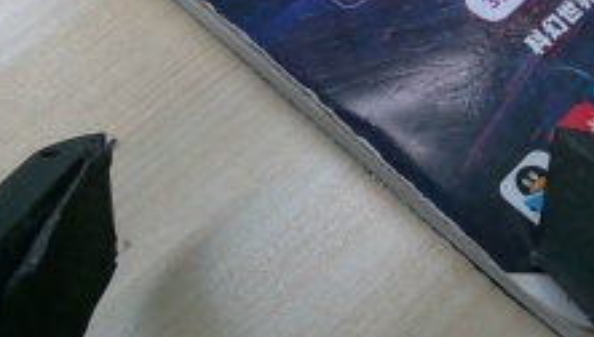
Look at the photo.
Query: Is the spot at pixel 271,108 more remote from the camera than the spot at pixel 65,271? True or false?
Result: True
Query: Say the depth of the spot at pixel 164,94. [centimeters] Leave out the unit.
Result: 13.5
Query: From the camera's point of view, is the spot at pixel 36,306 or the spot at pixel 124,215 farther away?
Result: spot at pixel 124,215
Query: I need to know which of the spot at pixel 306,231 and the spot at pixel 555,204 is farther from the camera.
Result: spot at pixel 306,231
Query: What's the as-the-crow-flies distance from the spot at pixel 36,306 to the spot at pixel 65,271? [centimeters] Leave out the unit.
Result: 0.8
